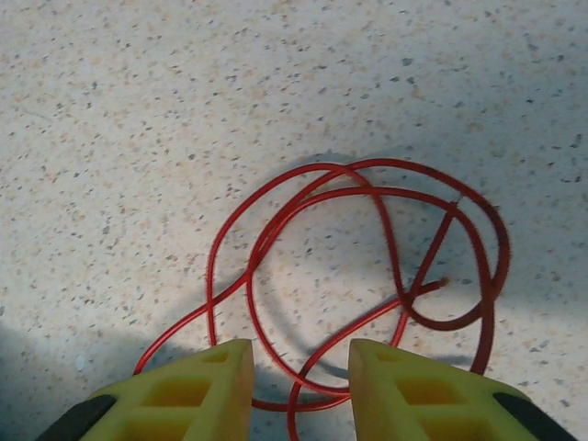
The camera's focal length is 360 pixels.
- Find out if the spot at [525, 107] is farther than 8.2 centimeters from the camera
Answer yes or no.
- Yes.
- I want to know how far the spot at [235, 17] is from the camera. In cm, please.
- 18.1 centimeters.
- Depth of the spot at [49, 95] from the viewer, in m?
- 0.212 meters.
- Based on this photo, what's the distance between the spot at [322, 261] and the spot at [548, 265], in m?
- 0.087 meters.
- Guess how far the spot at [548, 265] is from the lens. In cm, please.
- 13.3 centimeters.
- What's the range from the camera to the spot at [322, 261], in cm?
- 15.7 centimeters.
